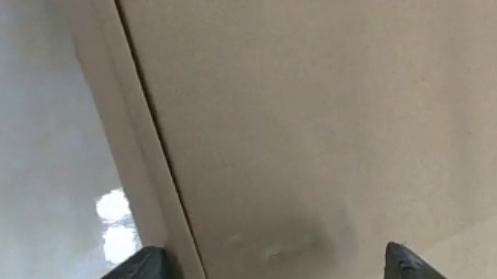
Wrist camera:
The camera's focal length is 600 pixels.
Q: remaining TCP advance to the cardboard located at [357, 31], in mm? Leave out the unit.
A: 53
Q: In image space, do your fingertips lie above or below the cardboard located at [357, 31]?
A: below
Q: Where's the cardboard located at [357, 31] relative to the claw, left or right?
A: right
